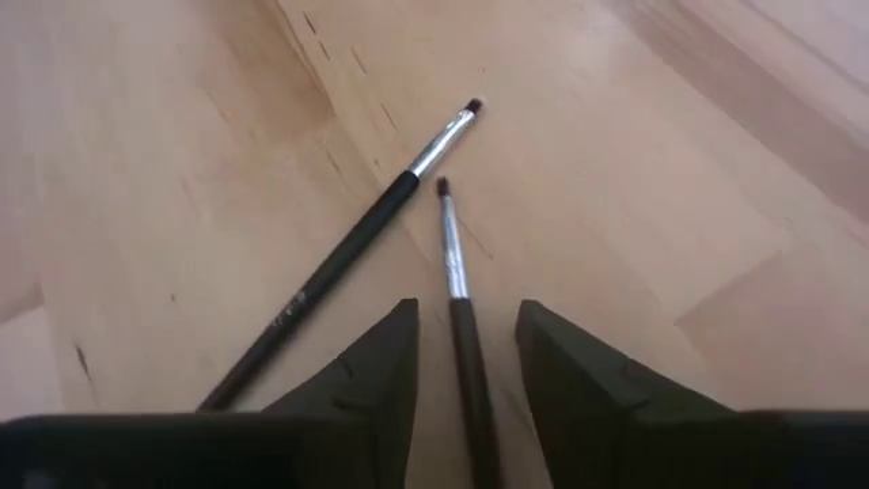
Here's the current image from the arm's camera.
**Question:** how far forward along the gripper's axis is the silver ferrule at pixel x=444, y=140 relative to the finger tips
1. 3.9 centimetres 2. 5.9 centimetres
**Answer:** 1.

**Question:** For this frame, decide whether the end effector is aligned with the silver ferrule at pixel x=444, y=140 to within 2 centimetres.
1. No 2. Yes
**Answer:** 1.

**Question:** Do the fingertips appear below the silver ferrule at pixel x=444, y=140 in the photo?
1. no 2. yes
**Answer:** 2.

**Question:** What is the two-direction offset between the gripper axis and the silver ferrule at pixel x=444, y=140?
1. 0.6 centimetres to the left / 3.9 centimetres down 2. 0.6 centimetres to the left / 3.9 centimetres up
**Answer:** 2.

